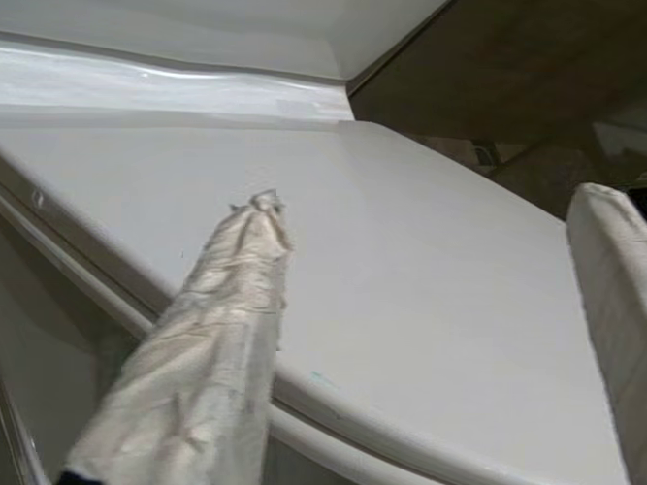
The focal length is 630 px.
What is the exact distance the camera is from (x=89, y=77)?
1.659 feet

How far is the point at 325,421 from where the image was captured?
25.4cm

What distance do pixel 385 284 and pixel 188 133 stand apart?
0.730 feet

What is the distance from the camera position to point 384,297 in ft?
1.10

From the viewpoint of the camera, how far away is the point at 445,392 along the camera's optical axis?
27.4cm

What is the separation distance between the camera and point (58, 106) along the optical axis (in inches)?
18.65

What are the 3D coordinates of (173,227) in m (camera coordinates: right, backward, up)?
(-0.080, -0.343, 0.008)

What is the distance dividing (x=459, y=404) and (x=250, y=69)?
438 millimetres

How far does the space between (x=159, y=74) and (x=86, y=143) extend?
156 mm

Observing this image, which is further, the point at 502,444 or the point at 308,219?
the point at 308,219

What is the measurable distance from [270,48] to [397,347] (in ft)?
1.26

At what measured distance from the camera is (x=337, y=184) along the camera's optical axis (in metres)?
0.48

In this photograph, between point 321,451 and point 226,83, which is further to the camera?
point 226,83

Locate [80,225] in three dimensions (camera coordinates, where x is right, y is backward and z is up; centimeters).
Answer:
(-12.1, -32.6, 0.8)

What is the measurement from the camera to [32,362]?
1.330ft

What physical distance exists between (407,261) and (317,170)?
138mm

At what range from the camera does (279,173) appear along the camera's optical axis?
46.3 centimetres

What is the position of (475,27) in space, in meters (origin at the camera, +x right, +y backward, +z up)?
(0.253, -1.037, 0.358)

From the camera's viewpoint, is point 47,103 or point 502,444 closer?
point 502,444

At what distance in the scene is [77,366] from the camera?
1.368ft

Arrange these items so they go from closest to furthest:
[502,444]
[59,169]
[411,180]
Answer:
[502,444] < [59,169] < [411,180]

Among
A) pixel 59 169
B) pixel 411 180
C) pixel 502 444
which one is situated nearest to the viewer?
pixel 502 444

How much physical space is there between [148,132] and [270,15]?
0.522 ft
